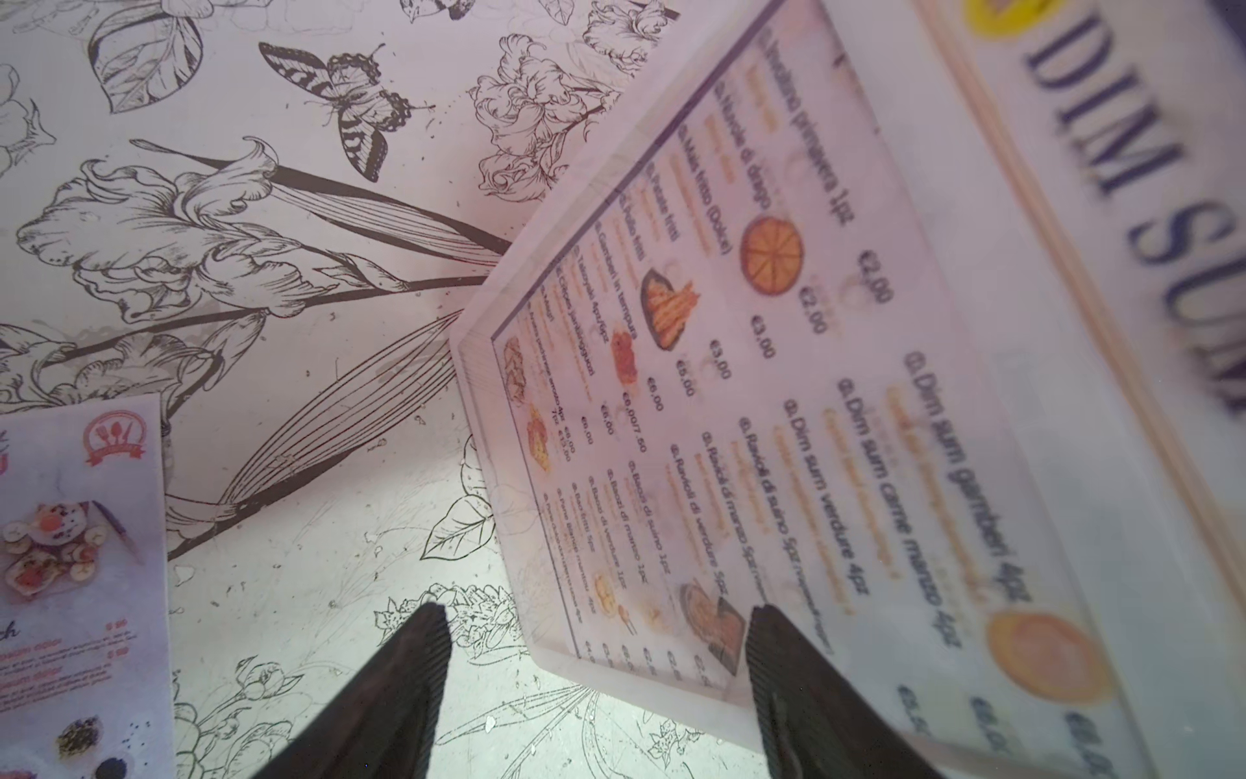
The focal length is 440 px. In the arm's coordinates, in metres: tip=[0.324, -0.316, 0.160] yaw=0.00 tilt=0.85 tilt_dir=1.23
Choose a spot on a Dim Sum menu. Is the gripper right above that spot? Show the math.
Dim Sum menu: at (763, 431)
Where the gripper would land: (508, 577)
Error right in the picture ≈ 0.031 m
Error up in the picture ≈ 0.039 m
Picture right, in the arm's axes = (cos(yaw), sin(yaw)) = (cos(0.00), sin(0.00)) = (1.000, 0.000)
Picture up, in the arm's axes = (-sin(yaw), cos(yaw)) = (0.000, 1.000)
Move = error right × picture right + error up × picture up = 0.031 × (1.000, 0.000) + 0.039 × (0.000, 1.000) = (0.031, 0.039) m
New position = tip + move = (0.324, -0.316) + (0.031, 0.039) = (0.355, -0.277) m
Length of the move = √(0.031² + 0.039²) = 0.050 m
Lined up (within 0.02 m)? 0.050 ≥ 0.02, so no
